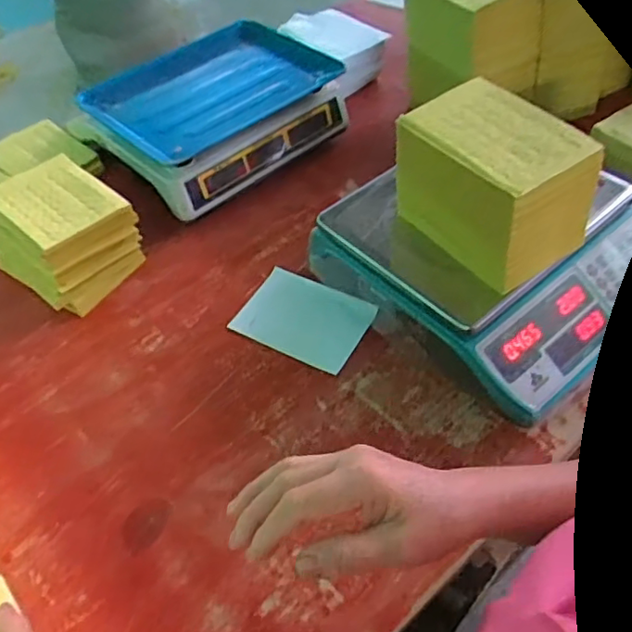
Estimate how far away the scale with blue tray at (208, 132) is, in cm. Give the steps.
Endpoints: (68, 127), (343, 66)
Actual size: about 43.3 cm
Size in pixels = sqrt((343 - 68)^2 + (127 - 66)^2) = 282 px
Focal length: about 620 px
Distance = focal length * actual size / size in pixels = 620 * 43.3 / 282 = 95.2 cm
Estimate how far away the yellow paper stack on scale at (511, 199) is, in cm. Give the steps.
Endpoints: (407, 112), (578, 247)
Actual size: about 22.6 cm
Size in pixels = sqrt((578 - 407)^2 + (247 - 112)^2) = 218 px
Distance = focal length * actual size / size in pixels = 620 * 22.6 / 218 = 64.3 cm
